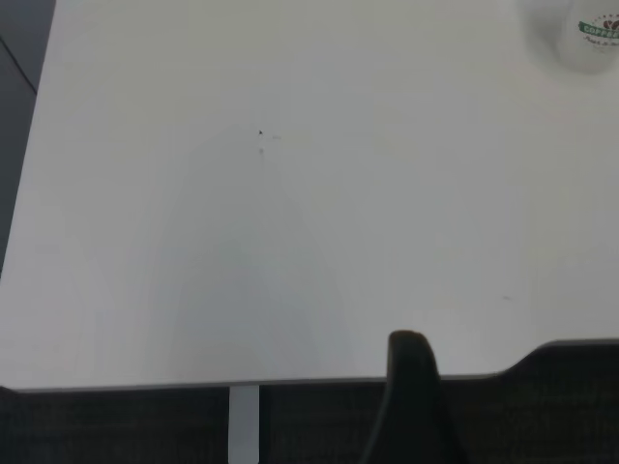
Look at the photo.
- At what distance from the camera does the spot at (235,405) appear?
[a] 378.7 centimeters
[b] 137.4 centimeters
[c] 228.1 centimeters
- b
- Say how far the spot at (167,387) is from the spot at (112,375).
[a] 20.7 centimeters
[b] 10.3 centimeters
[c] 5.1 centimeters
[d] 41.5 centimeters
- c
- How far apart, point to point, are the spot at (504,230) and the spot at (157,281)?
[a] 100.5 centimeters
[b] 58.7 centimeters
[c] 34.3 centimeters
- c
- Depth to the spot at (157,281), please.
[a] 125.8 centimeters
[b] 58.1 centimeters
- b
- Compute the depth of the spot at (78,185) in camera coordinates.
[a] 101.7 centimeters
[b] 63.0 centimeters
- b
